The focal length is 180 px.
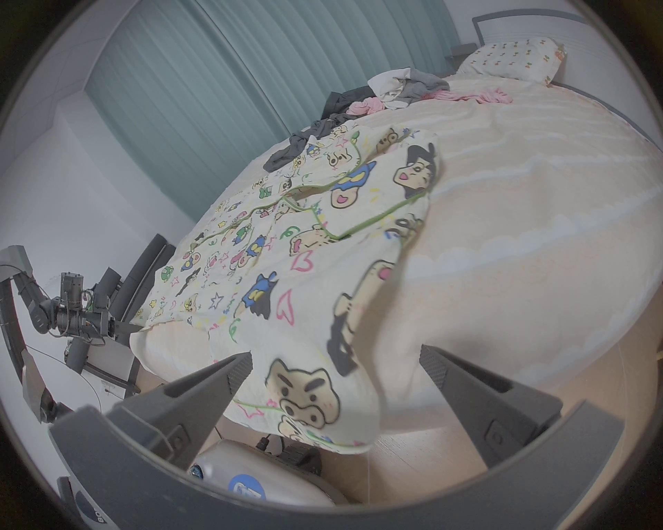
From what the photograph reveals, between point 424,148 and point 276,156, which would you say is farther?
point 276,156

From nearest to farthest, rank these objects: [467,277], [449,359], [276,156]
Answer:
[449,359], [467,277], [276,156]

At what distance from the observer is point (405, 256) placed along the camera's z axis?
0.355 feet

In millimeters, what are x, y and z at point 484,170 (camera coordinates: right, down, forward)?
(143, -88, 121)

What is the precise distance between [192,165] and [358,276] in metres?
2.260

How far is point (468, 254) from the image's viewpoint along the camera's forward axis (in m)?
0.092

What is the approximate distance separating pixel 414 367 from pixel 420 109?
1.730 ft

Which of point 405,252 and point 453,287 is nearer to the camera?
point 453,287

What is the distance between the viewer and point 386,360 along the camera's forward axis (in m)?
0.086

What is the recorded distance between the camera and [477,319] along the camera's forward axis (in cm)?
7.5

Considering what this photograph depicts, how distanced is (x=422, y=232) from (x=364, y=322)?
71 mm

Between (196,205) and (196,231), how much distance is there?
5.768 ft

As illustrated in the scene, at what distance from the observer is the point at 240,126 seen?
122.5cm

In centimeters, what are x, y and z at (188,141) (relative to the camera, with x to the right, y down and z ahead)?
(-140.5, -121.6, 124.0)

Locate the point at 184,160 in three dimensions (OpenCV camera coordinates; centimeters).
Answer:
(-153.9, -109.6, 137.4)

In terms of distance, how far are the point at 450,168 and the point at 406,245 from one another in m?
0.113

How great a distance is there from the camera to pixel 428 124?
235 mm

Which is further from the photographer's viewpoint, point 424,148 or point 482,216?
point 424,148

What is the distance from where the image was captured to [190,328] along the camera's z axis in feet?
0.599

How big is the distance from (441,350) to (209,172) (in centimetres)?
223.1

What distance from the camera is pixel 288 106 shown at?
3.685 feet

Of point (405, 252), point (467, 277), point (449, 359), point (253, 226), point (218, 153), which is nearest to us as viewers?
point (449, 359)

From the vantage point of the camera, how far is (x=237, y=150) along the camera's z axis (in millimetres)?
1399
